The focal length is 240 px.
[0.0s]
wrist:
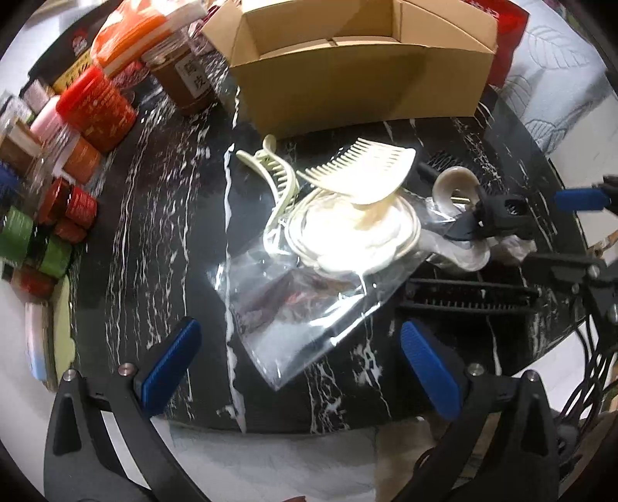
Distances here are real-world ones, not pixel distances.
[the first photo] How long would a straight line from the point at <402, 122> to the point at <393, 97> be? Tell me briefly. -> Somewhere around 3 cm.
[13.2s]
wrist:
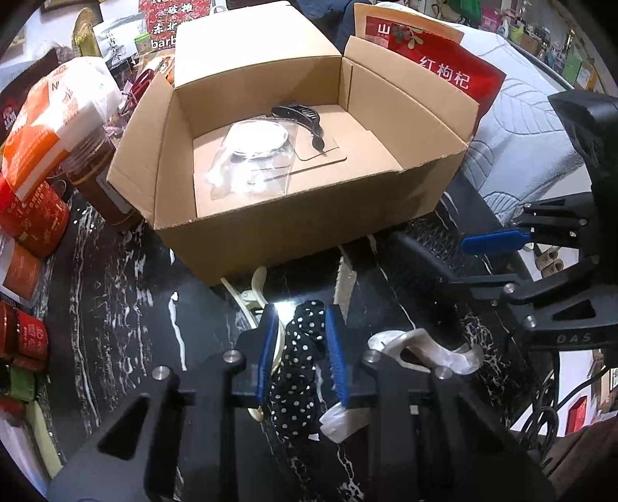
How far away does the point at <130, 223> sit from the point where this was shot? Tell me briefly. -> 23 cm from the camera.
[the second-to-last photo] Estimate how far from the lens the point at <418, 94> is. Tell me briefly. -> The point at <418, 94> sits about 16 cm away.
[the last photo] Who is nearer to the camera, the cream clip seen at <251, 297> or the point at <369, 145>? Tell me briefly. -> Going with the cream clip seen at <251, 297>.
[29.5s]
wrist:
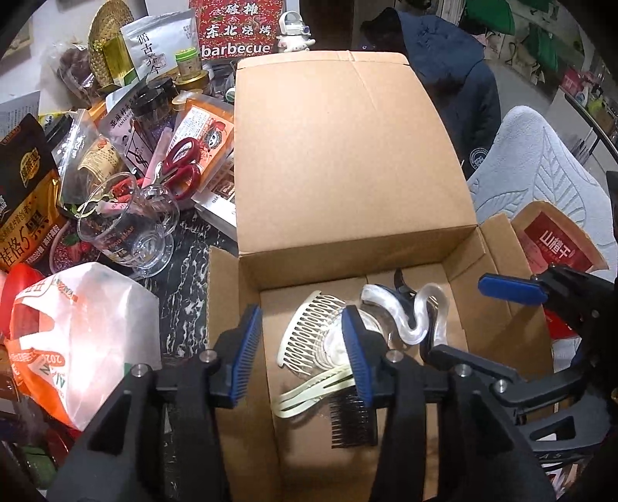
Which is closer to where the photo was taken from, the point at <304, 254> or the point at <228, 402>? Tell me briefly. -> the point at <228, 402>
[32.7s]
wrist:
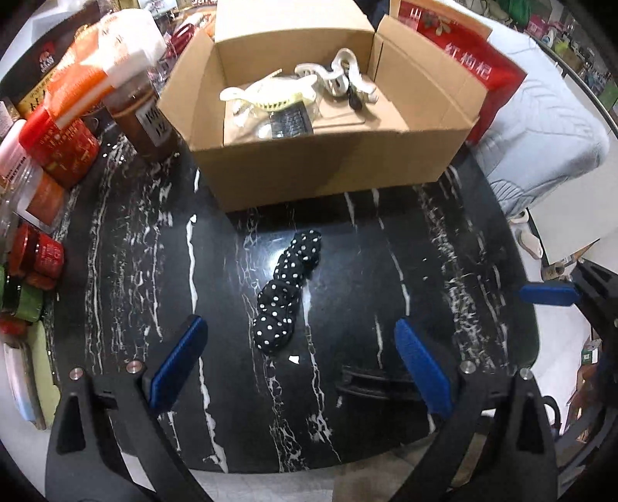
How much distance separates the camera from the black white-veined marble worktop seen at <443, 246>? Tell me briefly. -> Roughly 20 cm from the viewpoint.
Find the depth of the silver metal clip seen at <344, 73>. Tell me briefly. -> Somewhere near 25 cm.
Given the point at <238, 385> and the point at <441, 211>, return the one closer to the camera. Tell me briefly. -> Pretty sure it's the point at <238, 385>.
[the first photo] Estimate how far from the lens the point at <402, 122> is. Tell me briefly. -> Close to 19 cm.
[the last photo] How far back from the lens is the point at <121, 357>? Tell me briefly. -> It's about 17 cm away.
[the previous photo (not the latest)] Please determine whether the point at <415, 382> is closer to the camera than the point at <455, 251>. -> Yes
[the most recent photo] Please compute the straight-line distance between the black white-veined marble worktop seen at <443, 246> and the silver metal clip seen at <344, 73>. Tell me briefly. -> About 25 cm apart.
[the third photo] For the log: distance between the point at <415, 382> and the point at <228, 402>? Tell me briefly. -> Just about 6 cm.
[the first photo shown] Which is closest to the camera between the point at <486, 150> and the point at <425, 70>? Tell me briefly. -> The nearer one is the point at <425, 70>.
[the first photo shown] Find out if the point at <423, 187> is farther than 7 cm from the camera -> Yes
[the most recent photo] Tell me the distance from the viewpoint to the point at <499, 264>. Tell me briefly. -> Depth: 18 cm.
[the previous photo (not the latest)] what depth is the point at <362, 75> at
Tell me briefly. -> 19 cm or so.
